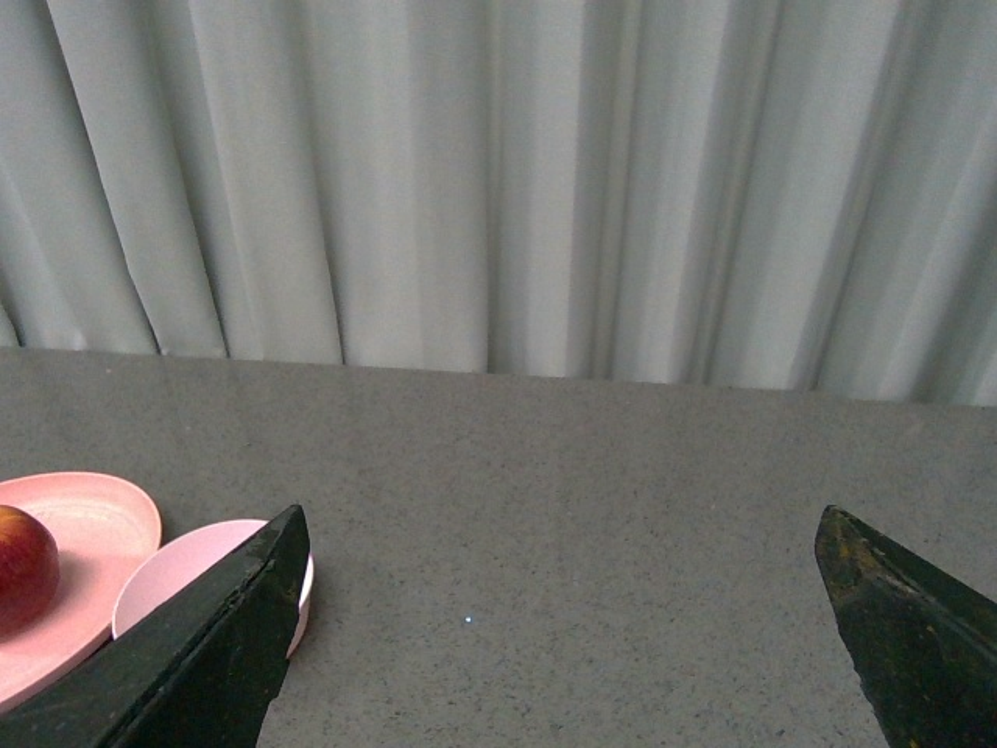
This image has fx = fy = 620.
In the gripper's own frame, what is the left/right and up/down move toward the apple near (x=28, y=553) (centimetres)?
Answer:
You'd move 31.9 cm to the left and 23.2 cm down.
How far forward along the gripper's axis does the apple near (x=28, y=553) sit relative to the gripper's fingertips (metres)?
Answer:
The apple near (x=28, y=553) is 0.217 m ahead.
